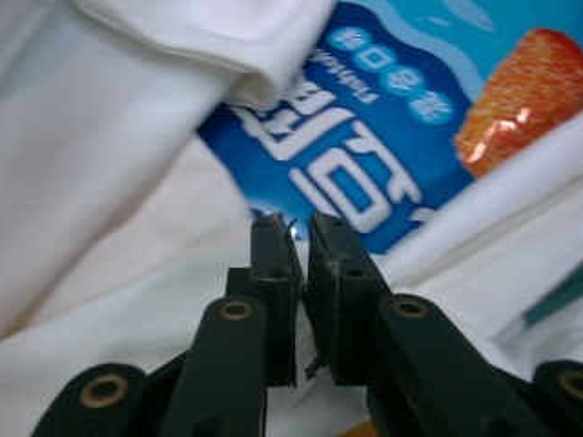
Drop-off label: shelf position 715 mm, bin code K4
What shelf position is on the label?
715 mm
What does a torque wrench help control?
How tightly a bolt is turned
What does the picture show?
A black gripper is in front of a blue packet with white lettering, partly covered by white cloth.
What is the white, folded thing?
A piece of cloth
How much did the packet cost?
I can't tell the packet's price from the photo.
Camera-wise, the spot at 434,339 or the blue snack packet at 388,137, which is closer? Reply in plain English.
I'd say the spot at 434,339.
